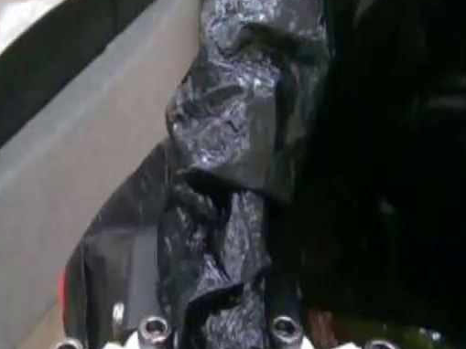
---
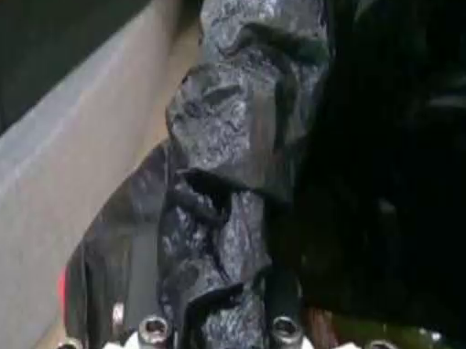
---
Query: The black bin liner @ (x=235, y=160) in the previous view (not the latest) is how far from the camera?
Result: Close to 4.4 inches.
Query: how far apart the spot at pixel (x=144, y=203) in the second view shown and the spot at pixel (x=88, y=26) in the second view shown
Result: It comes to 18.4 inches.
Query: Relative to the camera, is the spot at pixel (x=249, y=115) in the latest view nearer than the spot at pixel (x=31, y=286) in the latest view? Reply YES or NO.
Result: YES
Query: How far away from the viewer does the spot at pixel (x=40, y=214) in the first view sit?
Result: Approximately 18.5 inches.
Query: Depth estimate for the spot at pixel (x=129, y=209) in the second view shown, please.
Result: Somewhere near 5.3 inches.
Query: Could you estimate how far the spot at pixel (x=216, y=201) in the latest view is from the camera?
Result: That's 4.3 inches.
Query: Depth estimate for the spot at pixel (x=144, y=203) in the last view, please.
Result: It's roughly 5.3 inches from the lens.
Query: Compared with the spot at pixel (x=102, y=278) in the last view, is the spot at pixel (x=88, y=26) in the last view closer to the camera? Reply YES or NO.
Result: NO
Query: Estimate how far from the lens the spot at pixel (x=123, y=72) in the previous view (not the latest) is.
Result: 23.6 inches or so.
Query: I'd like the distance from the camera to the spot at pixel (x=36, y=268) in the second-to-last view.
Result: Close to 18.9 inches.
